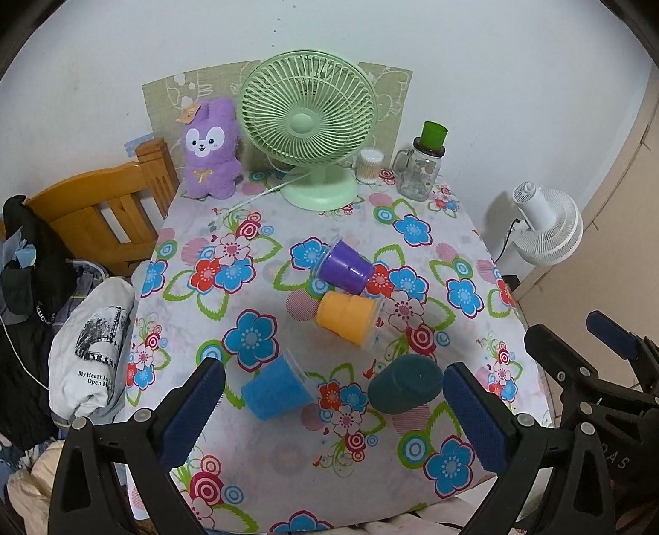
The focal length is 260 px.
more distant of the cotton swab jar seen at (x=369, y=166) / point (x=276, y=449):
cotton swab jar seen at (x=369, y=166)
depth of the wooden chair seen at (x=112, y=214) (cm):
57.9
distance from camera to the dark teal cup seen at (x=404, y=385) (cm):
23.7
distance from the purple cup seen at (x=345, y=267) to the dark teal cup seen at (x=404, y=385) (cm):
19.7
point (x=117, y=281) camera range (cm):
55.1
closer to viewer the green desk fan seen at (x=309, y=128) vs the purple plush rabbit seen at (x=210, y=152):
green desk fan
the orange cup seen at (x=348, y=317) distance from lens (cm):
33.4
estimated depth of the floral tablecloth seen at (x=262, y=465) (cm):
25.6
